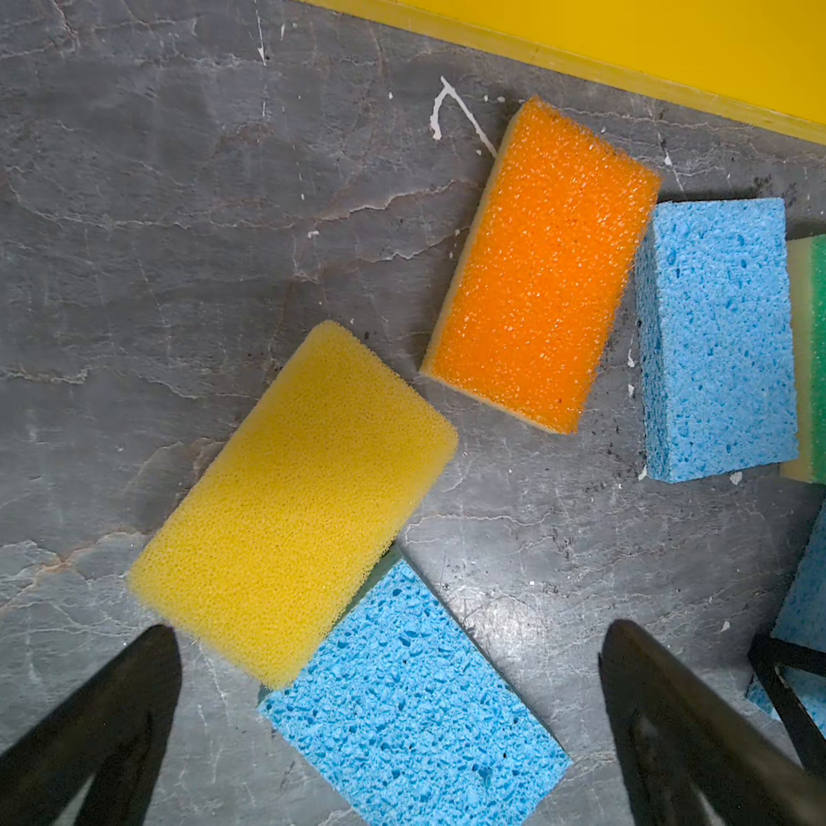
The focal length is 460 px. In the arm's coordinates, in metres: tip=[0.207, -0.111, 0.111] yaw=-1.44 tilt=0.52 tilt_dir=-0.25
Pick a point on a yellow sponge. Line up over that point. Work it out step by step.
Yellow sponge: pixel (294, 502)
Going straight down, the gripper lands at: (344, 543)
Offset right in the picture ~ -0.018 m
Offset up in the picture ~ 0.015 m
Picture right, in the arm's axes = (cos(yaw), sin(yaw)) = (cos(-1.44), sin(-1.44)) = (0.130, -0.991)
Picture up, in the arm's axes = (-sin(yaw), cos(yaw)) = (0.991, 0.130)
Move = offset right * picture right + offset up * picture up = -0.018 * (0.130, -0.991) + 0.015 * (0.991, 0.130) = (0.013, 0.020) m
New position = tip + move = (0.207, -0.111) + (0.013, 0.020) = (0.220, -0.091) m
Length of the move = sqrt(0.013**2 + 0.020**2) = 0.024 m
Lined up before the move (within 0.02 m)? 0.024 >= 0.02, so no
